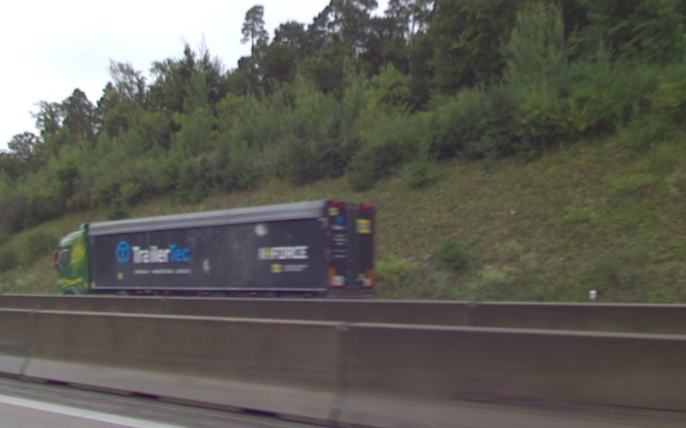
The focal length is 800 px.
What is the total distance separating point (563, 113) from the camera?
40.4 metres

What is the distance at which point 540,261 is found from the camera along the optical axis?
32.8 metres

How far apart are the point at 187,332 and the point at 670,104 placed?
1293 inches

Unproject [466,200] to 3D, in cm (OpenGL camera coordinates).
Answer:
(591, 58, -3966)

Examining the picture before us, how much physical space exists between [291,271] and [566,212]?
46.6 feet

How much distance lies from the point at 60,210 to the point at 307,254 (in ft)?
163

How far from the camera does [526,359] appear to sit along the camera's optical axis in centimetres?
692

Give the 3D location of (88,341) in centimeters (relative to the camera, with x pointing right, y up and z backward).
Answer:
(-352, -171, -1077)

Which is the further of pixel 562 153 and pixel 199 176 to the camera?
pixel 199 176

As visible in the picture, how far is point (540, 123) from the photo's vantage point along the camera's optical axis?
40.5 meters

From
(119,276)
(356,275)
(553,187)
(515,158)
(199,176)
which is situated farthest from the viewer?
(199,176)

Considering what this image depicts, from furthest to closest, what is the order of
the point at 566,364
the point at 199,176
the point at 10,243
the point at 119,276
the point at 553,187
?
the point at 10,243, the point at 199,176, the point at 553,187, the point at 119,276, the point at 566,364

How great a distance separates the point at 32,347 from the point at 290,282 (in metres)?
15.4

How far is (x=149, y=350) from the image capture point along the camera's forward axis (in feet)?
32.6

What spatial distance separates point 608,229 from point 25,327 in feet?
84.7

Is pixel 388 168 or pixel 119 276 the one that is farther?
pixel 388 168

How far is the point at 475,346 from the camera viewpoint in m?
7.22

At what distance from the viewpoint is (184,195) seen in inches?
2257

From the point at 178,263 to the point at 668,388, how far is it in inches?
1021

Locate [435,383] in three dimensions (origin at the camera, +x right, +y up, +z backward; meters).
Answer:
(0.84, -1.52, -7.41)

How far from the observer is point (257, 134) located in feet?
232

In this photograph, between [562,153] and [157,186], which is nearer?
[562,153]

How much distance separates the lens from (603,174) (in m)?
36.5
